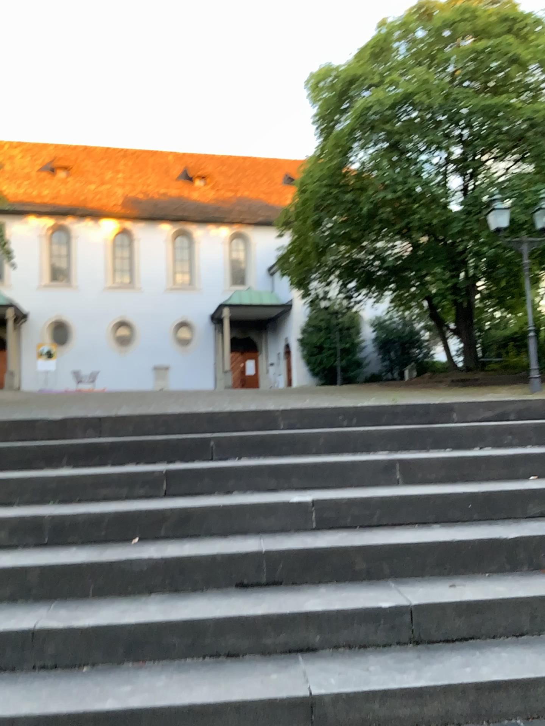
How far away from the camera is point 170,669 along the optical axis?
2105mm

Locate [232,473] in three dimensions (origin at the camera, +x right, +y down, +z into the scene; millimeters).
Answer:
(-210, 647, 3316)

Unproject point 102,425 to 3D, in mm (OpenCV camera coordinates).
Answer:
(-1063, 442, 3824)

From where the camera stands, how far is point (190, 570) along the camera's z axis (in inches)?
101

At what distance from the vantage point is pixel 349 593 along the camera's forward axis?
2.40 metres

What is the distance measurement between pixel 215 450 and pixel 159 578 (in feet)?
3.66

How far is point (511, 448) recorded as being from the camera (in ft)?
11.3

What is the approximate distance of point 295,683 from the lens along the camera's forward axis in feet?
6.40

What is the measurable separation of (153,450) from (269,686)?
181cm

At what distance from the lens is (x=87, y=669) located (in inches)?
83.9

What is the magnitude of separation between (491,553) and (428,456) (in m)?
0.80

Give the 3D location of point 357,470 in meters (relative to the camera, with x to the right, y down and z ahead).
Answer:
(0.47, 0.63, 3.32)

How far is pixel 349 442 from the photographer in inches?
142

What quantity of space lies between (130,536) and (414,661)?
4.43 ft

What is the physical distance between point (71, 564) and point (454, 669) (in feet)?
5.19

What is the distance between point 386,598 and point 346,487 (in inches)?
33.9

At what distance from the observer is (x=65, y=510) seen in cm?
295

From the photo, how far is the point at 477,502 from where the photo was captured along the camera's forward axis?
9.84ft
